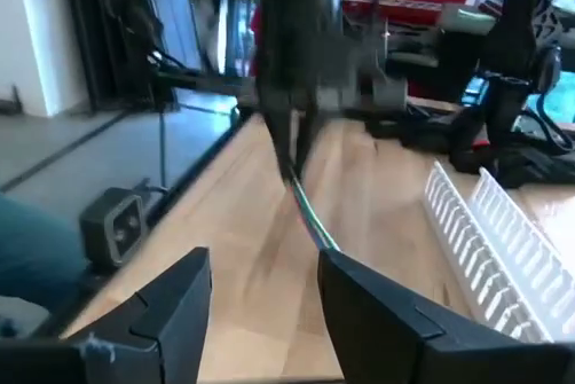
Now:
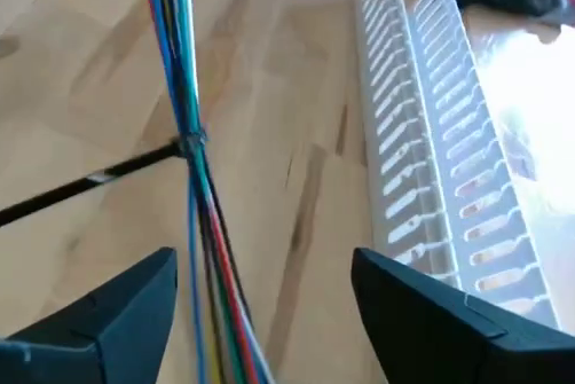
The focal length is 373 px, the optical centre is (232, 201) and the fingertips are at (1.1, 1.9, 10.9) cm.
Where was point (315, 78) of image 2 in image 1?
[411, 265]
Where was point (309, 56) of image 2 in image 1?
[403, 249]
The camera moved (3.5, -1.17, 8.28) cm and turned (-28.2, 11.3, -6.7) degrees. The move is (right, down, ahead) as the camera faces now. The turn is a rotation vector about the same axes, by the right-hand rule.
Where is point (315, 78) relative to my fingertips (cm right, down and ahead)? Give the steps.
Same point in image 1: (411, 265)
Lens distortion: small, but the parallax is too slight for a reliable depth
Depth ~ 25.2 cm
Right of the camera = (x - centre x) * depth / focal length = (315 - 232) * 25.2 / 373 = 5.6 cm
Down from the camera = (y - centre y) * depth / focal length = (78 - 201) * 25.2 / 373 = -8.3 cm
Offset = (right, down, depth) - fingertips = (5.6, -8.3, 25.2) - (1.1, 1.9, 10.9) = (4.5, -10.2, 14.3) cm
Between the fingers? no
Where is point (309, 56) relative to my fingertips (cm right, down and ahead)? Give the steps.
Same point in image 1: (403, 249)
Lens distortion: small
Without the rotation = (403, 249) rotated by (28.2, -11.3, 6.7) degrees = (329, 78)
Shift in y = 78 - 56 = 22 px
Pixels from centre = 78 - 201 = -123 px
Depth = (focal length * move down - pixels from centre * move ahead) / shift = (373 * (-1.17) - (-123) * 8.28) / 22 = (-436.41 - (-1018.44)) / 22 = 582.03 / 22 = 26.5 cm
Right of the camera = (x - centre x) * depth / focal length = (309 - 232) * 26.5 / 373 = 5.5 cm
Down from the camera = (y - centre y) * depth / focal length = (56 - 201) * 26.5 / 373 = -10.3 cm
Offset = (right, down, depth) - fingertips = (5.5, -10.3, 26.5) - (1.1, 1.9, 10.9) = (4.4, -12.2, 15.6) cm
Between the fingers? no
